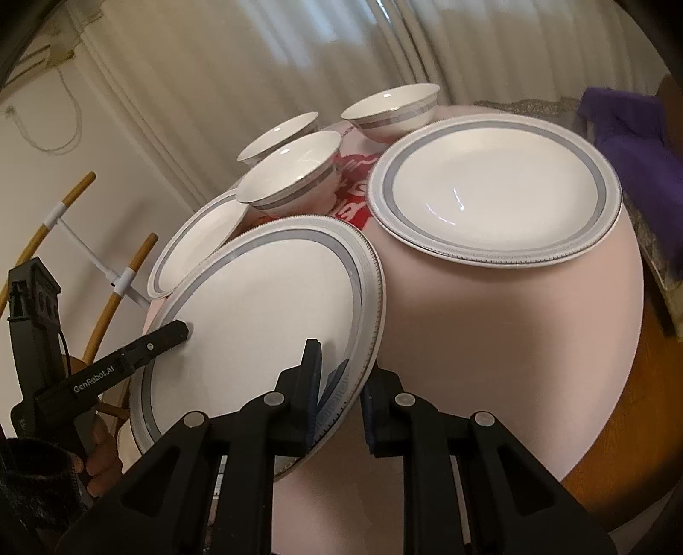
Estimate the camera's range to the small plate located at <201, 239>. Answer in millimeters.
Maybe 350 millimeters.

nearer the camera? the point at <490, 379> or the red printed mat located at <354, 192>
The point at <490, 379>, it seems.

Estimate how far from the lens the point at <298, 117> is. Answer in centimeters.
33.5 centimeters from the camera.

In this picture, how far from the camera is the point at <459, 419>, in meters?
About 0.067 meters from the camera.

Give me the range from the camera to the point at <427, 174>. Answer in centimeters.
20.2 centimeters.

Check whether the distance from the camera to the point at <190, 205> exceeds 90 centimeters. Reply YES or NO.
YES

